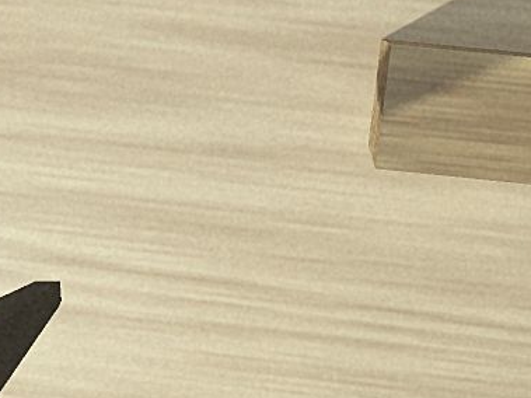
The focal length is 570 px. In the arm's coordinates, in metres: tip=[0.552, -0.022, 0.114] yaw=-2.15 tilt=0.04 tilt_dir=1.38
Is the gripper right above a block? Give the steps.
Block: at (479, 112)
Where the gripper would land: (309, 209)
Error right in the image ~ 0.041 m
Error up in the image ~ 0.035 m
Image right, in the arm's axes = (cos(yaw), sin(yaw)) = (cos(-2.15), sin(-2.15)) = (-0.547, -0.837)
Image up, in the arm's axes = (-sin(yaw), cos(yaw)) = (0.837, -0.547)
Move = error right * image right + error up * image up = 0.041 * (-0.547, -0.837) + 0.035 * (0.837, -0.547) = (0.007, -0.053) m
Target = tip + move = (0.552, -0.022) + (0.007, -0.053) = (0.559, -0.075) m
Length of the move = sqrt(0.007**2 + (-0.053)**2) = 0.053 m
Lined up (within 0.02 m)? 0.053 >= 0.02, so no
